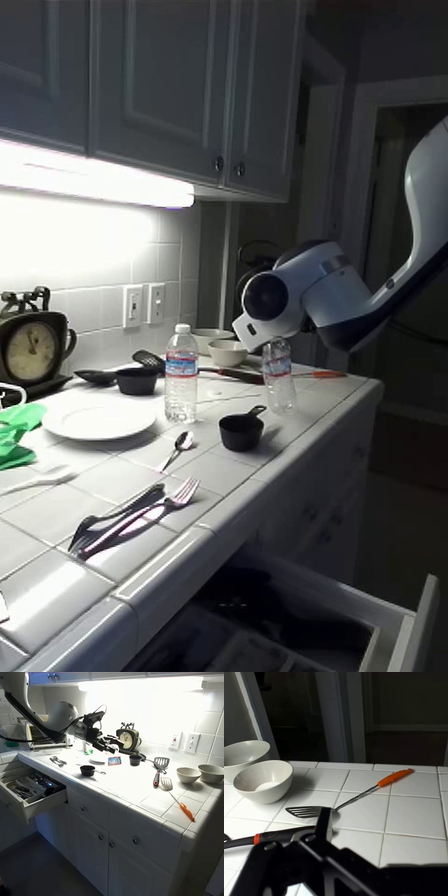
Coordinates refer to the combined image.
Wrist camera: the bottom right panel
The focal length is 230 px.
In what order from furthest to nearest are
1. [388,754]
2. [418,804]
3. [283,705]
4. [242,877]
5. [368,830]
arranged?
[283,705], [388,754], [418,804], [368,830], [242,877]

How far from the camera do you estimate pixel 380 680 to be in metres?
2.48

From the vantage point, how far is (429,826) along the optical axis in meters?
0.39

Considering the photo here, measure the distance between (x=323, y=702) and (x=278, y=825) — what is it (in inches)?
45.38

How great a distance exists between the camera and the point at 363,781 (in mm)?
522

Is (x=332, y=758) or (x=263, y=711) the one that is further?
(x=332, y=758)

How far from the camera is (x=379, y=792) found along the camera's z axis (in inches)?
19.00

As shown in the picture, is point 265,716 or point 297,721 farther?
point 297,721

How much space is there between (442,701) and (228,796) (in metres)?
2.50

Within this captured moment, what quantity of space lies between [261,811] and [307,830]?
0.14 metres

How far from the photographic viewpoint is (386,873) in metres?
0.08

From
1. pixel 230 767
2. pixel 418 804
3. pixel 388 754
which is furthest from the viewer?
pixel 388 754

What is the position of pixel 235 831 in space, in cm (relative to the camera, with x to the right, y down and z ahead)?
(-18.8, 9.0, 44.3)

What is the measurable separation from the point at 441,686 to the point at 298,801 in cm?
241.9

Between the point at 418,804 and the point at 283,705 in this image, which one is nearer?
the point at 418,804

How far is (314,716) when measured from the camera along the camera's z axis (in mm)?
2803

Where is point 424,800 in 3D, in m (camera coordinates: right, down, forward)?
(0.178, 0.034, 0.445)

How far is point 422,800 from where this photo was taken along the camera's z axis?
1.462 feet

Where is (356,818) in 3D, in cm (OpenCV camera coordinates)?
(4.0, 6.6, 42.9)

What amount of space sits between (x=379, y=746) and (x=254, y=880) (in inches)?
97.30

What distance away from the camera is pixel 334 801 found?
478 mm

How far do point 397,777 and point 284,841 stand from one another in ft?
0.92

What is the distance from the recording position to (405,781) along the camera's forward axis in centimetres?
50.5
